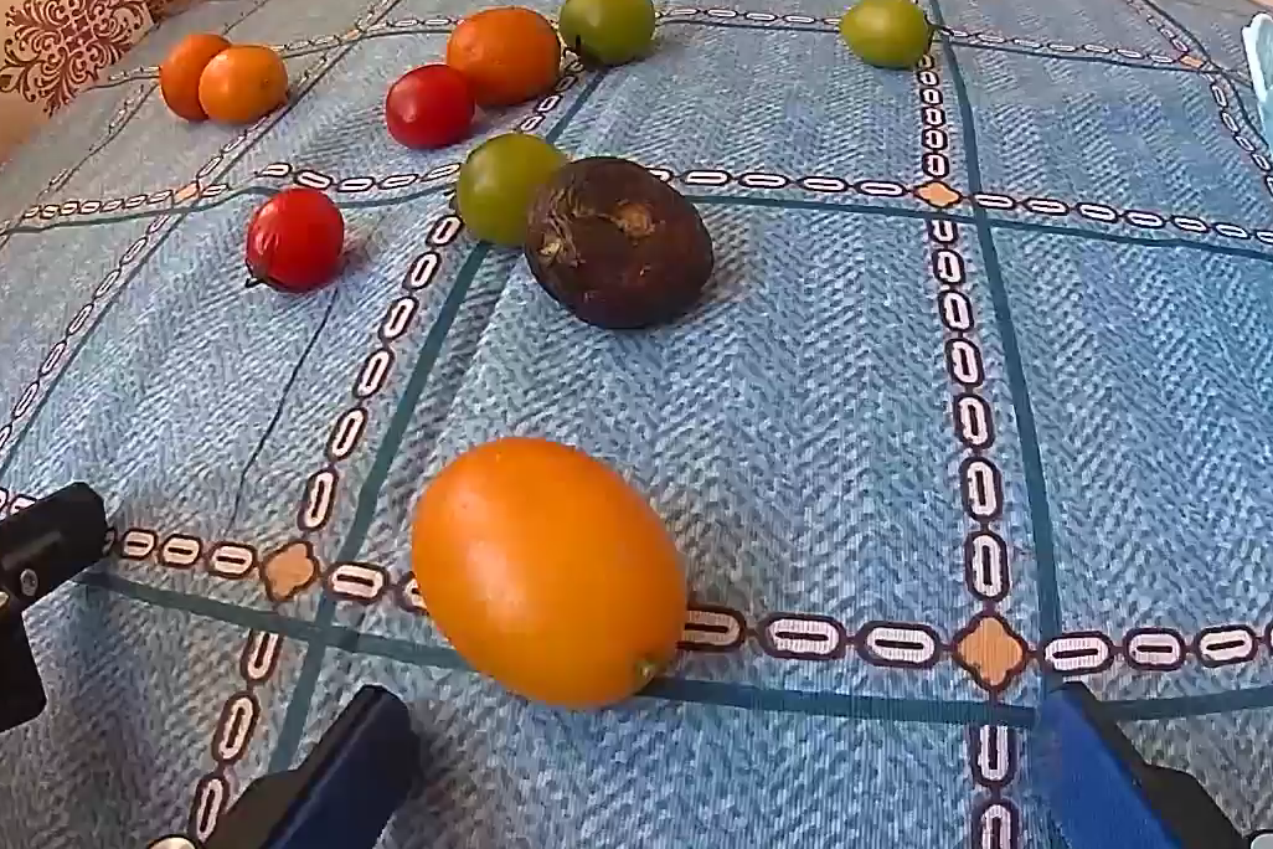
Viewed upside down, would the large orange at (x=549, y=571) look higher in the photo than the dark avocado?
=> Yes
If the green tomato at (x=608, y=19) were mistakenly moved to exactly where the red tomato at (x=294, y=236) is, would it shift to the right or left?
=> Left
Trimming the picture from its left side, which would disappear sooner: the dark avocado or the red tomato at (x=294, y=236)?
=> The red tomato
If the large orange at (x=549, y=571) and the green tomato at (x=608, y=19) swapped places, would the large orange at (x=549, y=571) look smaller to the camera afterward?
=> Yes
